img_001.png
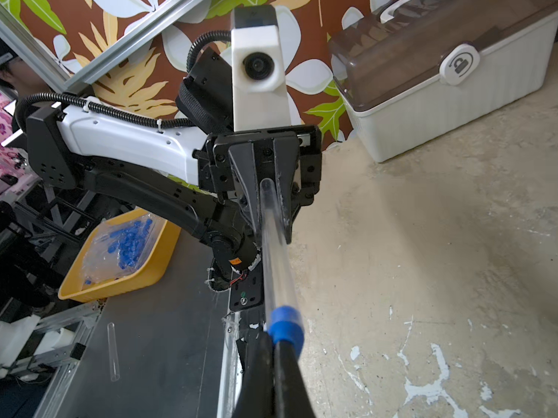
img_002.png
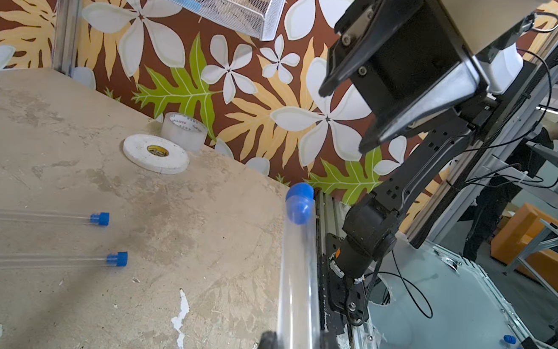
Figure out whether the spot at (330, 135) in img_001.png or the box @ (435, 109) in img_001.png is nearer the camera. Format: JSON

{"answer": "box @ (435, 109) in img_001.png"}

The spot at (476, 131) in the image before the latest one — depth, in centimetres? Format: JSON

{"answer_cm": 47.8}

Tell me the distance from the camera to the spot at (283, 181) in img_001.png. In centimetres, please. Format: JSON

{"answer_cm": 17.8}

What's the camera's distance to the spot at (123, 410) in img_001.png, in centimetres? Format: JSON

{"answer_cm": 45.5}

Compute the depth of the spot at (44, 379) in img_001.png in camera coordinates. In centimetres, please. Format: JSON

{"answer_cm": 62.9}

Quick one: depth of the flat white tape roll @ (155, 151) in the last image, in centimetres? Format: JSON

{"answer_cm": 60.0}

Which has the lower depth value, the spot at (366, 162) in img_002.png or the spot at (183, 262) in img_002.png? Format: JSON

{"answer": "spot at (183, 262) in img_002.png"}

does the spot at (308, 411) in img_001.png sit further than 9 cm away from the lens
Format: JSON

{"answer": false}

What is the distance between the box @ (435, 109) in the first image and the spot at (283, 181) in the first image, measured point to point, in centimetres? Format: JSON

{"answer_cm": 42.4}

